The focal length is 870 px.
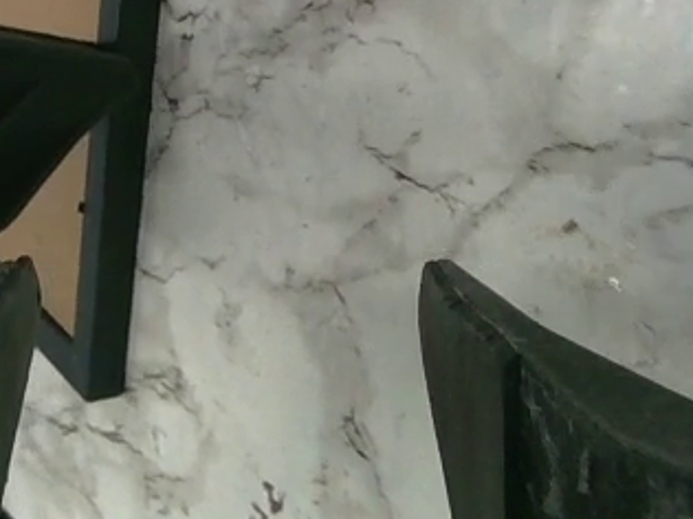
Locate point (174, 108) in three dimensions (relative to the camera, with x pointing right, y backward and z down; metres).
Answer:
(-0.056, -0.274, -0.049)

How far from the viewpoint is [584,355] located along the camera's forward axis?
10.4 centimetres

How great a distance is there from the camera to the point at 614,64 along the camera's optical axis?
15.9 centimetres

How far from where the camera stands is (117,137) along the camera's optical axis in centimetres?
28.5

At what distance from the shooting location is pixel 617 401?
0.089 meters

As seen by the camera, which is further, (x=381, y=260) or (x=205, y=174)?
(x=205, y=174)

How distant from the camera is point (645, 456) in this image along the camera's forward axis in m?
0.070

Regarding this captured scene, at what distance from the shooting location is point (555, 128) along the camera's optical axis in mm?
170

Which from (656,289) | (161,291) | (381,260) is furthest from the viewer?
(161,291)

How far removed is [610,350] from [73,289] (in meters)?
0.221

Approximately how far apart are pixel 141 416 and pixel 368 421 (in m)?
0.123

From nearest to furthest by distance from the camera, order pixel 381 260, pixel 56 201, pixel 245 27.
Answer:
pixel 381 260 → pixel 245 27 → pixel 56 201

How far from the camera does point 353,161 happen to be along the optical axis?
8.44 inches

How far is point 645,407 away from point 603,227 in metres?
0.083

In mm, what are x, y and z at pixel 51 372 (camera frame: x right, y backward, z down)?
(-130, -375, 50)

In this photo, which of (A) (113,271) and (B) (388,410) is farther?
(A) (113,271)

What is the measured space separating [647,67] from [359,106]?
0.247 feet

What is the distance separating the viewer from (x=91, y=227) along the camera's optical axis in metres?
0.298

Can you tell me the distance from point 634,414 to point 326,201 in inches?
5.72

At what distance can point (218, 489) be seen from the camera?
278 millimetres

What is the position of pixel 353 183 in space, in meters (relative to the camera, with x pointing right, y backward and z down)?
(0.001, -0.215, -0.019)

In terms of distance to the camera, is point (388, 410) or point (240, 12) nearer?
point (388, 410)

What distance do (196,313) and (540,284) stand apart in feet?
0.437
